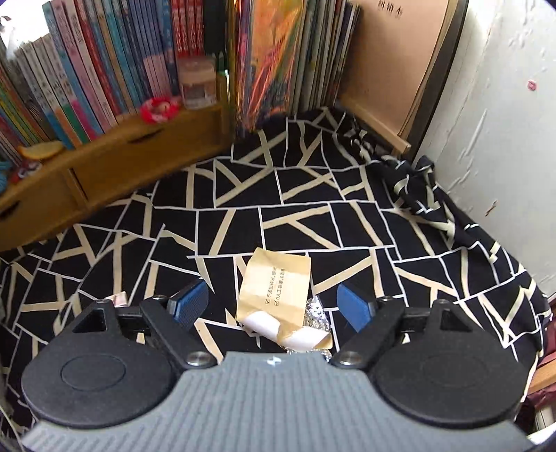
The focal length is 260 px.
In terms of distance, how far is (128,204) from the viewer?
30.0 centimetres

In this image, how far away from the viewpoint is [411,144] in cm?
35.0

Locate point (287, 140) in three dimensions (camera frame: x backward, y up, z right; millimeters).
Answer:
(-372, 123, 18)

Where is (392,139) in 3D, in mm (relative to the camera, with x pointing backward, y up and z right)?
(-350, 127, 177)

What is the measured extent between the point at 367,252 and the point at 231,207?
0.170 metres

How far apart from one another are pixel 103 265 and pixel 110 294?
0.037m

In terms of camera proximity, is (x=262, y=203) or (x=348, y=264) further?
(x=262, y=203)

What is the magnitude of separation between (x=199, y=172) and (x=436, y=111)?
35.0cm

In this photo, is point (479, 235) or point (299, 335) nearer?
point (299, 335)

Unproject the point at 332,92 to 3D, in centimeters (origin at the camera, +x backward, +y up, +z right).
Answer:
(-38.6, 21.9, 9.5)

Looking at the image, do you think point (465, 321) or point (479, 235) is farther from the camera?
point (479, 235)

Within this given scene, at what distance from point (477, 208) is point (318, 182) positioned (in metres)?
0.242

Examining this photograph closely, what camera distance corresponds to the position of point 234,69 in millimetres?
299

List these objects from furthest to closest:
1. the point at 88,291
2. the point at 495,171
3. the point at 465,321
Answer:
the point at 495,171, the point at 88,291, the point at 465,321

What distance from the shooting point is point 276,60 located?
0.308m

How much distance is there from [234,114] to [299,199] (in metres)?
0.156

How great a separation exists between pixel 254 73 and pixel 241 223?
201 mm

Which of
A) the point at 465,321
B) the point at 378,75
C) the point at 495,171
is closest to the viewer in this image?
the point at 465,321

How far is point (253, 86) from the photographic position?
320 millimetres

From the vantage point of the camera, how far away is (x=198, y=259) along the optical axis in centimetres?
26.5

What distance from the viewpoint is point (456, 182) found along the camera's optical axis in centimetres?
30.2

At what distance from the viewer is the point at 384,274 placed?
0.875 ft

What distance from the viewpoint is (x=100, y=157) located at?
0.271m
